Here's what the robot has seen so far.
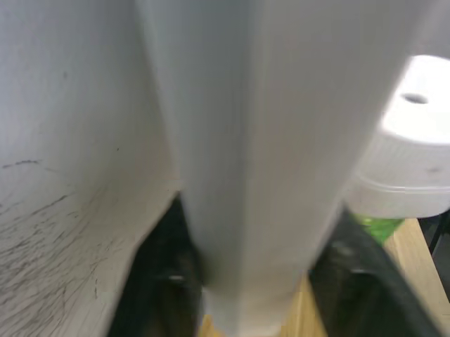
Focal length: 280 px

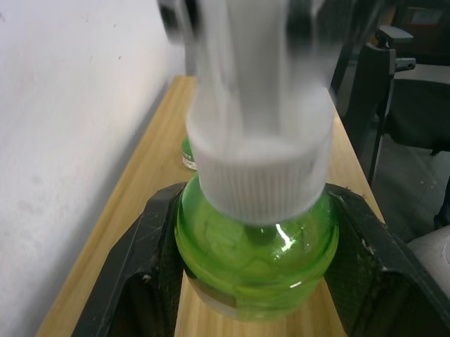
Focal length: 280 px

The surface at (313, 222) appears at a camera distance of 7 centimeters.
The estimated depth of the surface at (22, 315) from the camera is 23 centimeters.
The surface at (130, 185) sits 32 centimeters from the camera.
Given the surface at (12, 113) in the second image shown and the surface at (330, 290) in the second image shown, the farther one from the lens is the surface at (12, 113) in the second image shown.
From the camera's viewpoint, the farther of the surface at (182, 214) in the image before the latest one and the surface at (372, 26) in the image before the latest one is the surface at (182, 214) in the image before the latest one.
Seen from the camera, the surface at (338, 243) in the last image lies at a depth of 7 centimeters.
